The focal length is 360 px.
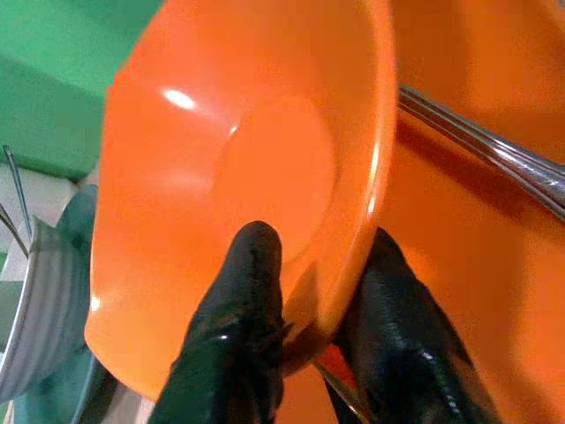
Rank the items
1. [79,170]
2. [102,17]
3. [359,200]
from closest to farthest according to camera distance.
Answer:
[359,200] < [102,17] < [79,170]

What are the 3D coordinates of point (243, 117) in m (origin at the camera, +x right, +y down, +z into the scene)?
(-0.021, -0.048, 0.189)

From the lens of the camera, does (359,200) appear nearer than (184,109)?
Yes

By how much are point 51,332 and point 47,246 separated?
7.0 centimetres

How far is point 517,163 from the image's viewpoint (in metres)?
0.094

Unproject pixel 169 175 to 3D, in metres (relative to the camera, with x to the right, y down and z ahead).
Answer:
(-0.065, -0.019, 0.207)

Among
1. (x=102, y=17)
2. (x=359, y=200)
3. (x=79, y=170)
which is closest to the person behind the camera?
(x=359, y=200)

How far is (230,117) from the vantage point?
19.5 cm

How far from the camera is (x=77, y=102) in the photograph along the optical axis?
30.7 centimetres

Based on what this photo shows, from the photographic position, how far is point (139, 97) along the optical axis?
0.673 feet

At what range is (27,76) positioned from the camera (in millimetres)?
279

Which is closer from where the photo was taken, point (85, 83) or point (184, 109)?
point (184, 109)

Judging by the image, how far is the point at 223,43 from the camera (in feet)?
0.577

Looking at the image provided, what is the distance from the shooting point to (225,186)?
0.625 feet

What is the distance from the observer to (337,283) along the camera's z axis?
66 millimetres

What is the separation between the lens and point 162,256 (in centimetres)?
19.3

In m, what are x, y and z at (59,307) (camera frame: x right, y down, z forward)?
(-0.167, 0.074, 0.266)

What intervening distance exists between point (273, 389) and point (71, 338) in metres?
0.275

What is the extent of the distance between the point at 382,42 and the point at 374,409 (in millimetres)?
65

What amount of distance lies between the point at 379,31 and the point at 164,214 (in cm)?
16.5

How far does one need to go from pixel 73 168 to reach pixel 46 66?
171 millimetres

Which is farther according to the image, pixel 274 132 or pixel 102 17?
pixel 102 17

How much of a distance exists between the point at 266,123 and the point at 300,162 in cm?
3.7
